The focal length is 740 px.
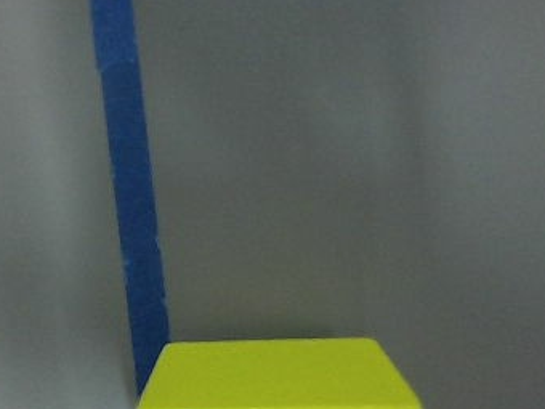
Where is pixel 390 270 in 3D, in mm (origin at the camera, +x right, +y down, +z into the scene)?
(28, 16, 180)

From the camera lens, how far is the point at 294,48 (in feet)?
0.584

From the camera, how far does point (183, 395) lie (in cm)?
13.6

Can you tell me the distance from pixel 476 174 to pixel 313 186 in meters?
0.038

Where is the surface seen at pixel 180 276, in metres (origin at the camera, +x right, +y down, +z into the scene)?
(-0.023, 0.018, 0.181)

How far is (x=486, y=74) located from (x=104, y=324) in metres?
0.109

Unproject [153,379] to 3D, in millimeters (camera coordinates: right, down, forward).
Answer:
(-24, 35, 146)

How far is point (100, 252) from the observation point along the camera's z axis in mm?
180

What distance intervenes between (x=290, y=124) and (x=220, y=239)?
0.107 ft

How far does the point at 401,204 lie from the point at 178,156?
0.054 meters

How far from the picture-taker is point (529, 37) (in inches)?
7.00

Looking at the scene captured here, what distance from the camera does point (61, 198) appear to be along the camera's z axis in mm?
180

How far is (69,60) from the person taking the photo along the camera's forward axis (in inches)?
7.00

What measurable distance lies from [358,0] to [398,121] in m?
0.030

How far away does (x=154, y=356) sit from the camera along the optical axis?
0.596 ft

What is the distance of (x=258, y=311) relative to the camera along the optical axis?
18.1 cm

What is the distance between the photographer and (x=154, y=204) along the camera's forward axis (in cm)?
18.0

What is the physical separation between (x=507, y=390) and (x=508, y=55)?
0.079m
